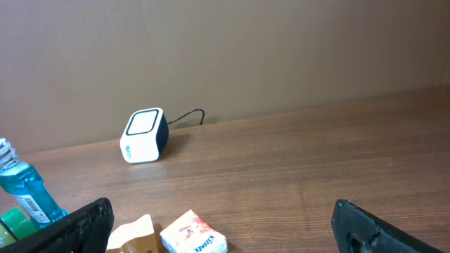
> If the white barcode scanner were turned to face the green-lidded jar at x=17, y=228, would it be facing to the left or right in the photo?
left
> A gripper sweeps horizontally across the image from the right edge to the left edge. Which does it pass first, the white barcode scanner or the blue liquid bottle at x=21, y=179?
the white barcode scanner
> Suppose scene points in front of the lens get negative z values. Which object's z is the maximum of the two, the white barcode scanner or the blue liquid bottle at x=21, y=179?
the blue liquid bottle
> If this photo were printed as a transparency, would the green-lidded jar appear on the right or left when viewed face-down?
right
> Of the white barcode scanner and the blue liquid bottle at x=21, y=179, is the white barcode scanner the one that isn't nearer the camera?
yes
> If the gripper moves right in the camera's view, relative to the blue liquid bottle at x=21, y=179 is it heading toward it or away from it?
away from it
